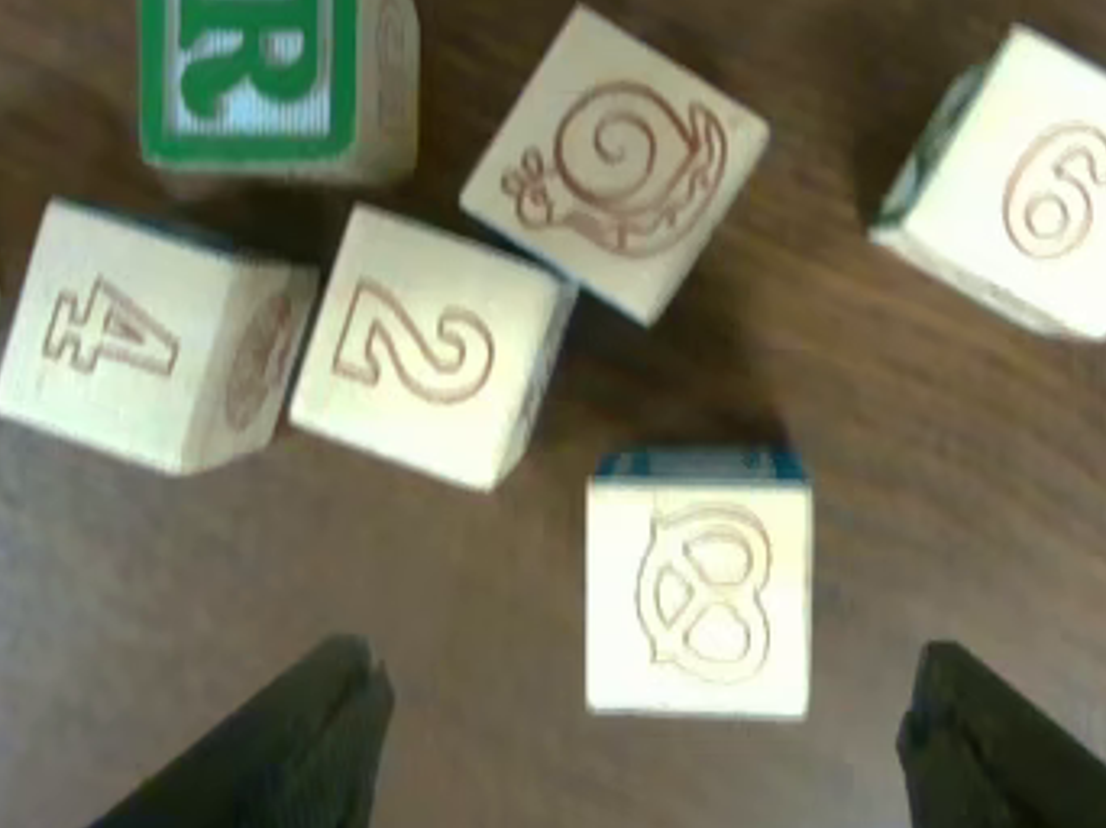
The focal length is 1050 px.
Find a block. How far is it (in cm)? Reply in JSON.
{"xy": [628, 147], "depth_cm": 13.7}
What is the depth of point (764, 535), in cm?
13.6
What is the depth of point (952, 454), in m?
0.17
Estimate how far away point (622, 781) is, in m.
0.17
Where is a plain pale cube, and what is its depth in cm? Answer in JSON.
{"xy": [163, 321], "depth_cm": 14.0}
